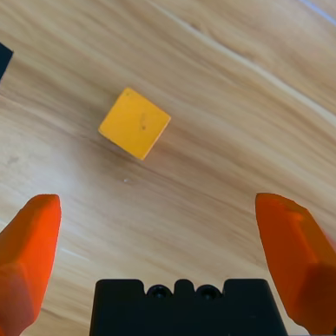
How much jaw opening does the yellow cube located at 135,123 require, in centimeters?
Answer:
I'd say 4.1 cm.
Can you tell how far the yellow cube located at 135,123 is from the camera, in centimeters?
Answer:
I'd say 25.0 cm.
